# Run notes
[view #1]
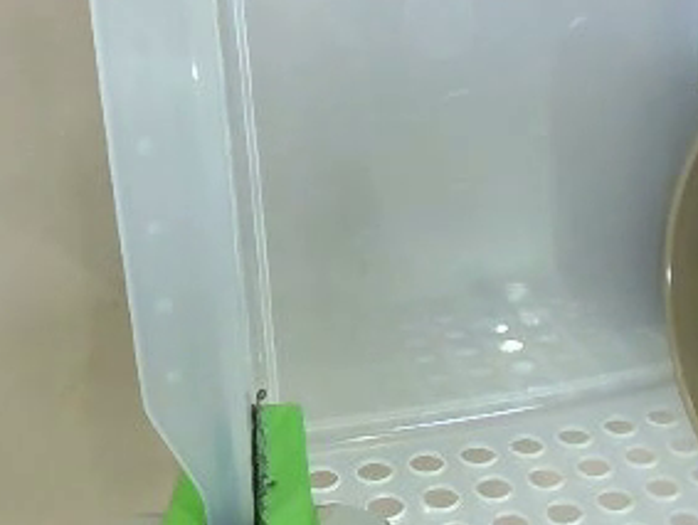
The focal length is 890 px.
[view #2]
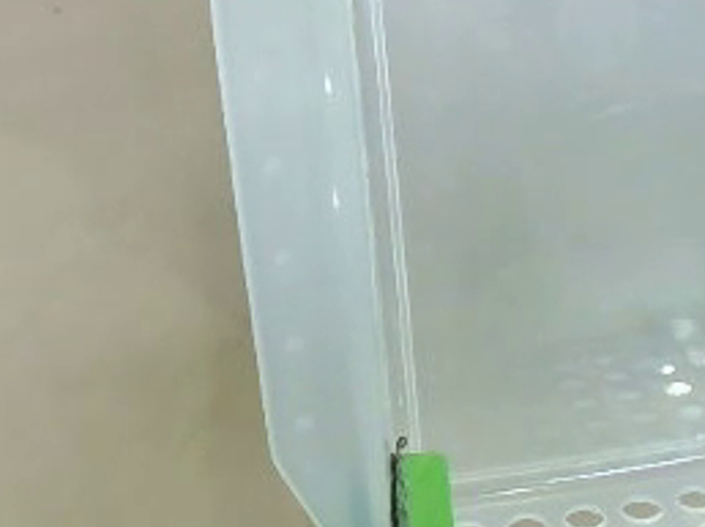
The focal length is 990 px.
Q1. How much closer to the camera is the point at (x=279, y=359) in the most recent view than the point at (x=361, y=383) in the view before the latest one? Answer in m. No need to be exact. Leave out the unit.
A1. 0.11

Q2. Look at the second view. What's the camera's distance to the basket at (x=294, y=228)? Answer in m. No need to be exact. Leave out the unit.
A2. 0.10

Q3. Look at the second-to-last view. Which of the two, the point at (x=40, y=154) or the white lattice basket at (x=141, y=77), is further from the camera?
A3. point at (x=40, y=154)

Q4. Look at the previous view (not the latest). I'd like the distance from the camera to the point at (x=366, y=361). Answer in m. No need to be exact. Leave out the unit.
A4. 0.21

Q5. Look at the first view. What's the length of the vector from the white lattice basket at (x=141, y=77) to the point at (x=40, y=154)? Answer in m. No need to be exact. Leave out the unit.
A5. 0.10

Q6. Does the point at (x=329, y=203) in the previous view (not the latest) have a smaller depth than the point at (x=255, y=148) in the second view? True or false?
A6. False

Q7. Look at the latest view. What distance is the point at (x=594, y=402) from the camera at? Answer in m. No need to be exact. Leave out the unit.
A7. 0.21

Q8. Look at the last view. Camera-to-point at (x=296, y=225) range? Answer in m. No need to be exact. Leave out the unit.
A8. 0.10

